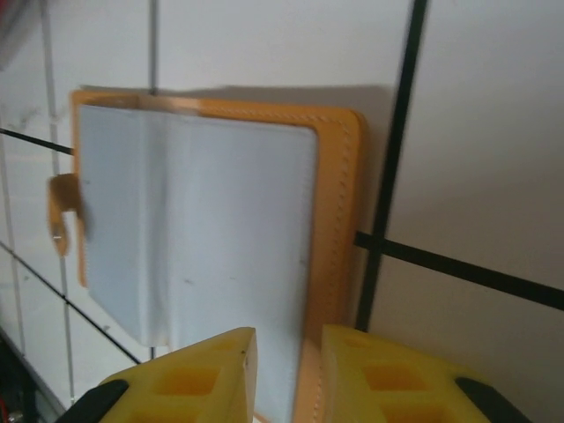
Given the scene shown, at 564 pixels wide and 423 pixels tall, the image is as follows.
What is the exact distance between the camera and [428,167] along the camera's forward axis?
0.08 m

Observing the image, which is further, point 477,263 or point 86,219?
point 86,219

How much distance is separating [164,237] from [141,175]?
24 millimetres

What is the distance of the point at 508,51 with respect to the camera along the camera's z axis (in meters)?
0.07

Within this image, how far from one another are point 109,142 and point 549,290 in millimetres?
148

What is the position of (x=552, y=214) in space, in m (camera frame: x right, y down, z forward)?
(0.052, 0.000, 0.066)

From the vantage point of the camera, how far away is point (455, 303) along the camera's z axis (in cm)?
7.9

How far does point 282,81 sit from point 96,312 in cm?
17.5

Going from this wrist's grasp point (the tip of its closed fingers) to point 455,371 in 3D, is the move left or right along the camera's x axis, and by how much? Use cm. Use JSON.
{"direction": "right", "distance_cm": 3.1}

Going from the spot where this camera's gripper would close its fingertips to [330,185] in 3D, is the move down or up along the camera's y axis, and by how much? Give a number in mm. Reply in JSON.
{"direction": "up", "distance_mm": 42}

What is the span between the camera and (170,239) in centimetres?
12.4

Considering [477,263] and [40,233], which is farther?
[40,233]

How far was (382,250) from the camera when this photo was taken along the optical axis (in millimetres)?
88

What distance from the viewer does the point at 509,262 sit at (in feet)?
0.23

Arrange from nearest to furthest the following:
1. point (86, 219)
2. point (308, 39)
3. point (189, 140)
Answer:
1. point (308, 39)
2. point (189, 140)
3. point (86, 219)

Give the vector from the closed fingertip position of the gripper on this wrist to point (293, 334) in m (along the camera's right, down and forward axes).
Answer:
(0.001, 0.000, 0.007)

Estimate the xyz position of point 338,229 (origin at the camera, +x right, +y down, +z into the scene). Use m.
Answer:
(0.014, 0.004, 0.087)

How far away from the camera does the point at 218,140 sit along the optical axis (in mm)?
107

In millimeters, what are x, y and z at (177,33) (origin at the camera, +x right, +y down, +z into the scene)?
(-37, -65, 122)

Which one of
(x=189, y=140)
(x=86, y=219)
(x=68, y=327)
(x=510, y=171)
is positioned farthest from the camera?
(x=68, y=327)

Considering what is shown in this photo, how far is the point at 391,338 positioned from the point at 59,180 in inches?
6.64

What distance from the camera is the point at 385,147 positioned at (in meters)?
0.08

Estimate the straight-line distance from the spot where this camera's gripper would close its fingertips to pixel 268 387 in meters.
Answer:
0.03

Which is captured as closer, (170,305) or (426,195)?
(426,195)

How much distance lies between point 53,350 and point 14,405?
13.6 centimetres

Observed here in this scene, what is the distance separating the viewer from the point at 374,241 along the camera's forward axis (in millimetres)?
89

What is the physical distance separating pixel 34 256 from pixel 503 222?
0.29 m
